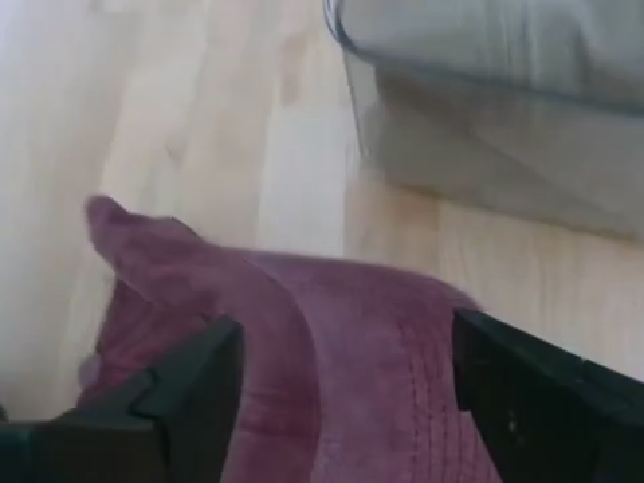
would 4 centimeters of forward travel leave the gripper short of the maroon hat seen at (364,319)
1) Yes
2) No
1)
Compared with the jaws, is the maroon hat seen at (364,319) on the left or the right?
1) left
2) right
2)
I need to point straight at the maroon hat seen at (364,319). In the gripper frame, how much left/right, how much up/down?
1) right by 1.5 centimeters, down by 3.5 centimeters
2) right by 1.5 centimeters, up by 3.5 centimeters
1)
